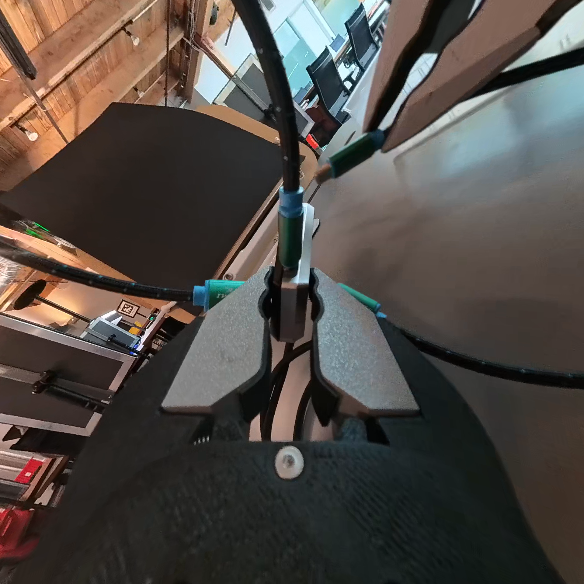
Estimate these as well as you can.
Q1. I'd like to know the distance between the spot at pixel <439, 5> and the spot at pixel <130, 410>. Answer in cm.
A1. Straight line: 19 centimeters.

Q2. What's the z-distance of the spot at pixel <326, 539> from the camera, in cm?
A2. Around 4 centimeters.

Q3. Looking at this photo, what's the depth of the spot at pixel <192, 207>, in cm?
A3. About 35 centimeters from the camera.

Q4. Out of the spot at pixel <130, 410> and the spot at pixel <314, 158>, which is closer in?
A4. Pretty sure it's the spot at pixel <130, 410>.

